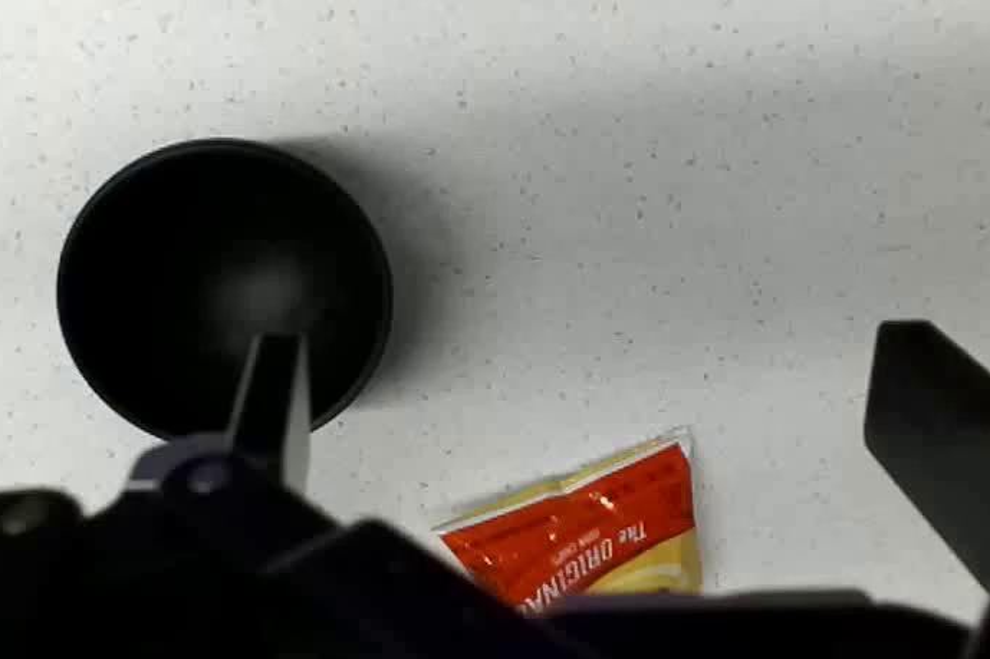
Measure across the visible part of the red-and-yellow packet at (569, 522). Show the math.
Actual size ≈ 11.7 cm
Edge pixels: (437, 535), (695, 510)
Size in the image = √((695 - 437)² + (535 - 510)²) = 259 px
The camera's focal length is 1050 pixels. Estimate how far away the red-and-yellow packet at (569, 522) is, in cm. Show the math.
Depth = focal length × actual size / size in the image = 1050 × 11.7 / 259 = 47.4 cm
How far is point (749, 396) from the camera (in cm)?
47.6
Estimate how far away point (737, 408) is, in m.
0.478
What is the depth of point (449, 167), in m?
0.435
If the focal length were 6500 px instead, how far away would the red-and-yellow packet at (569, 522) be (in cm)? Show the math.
Depth = focal length × actual size / size in the image = 6500 × 11.7 / 259 = 293.6 cm
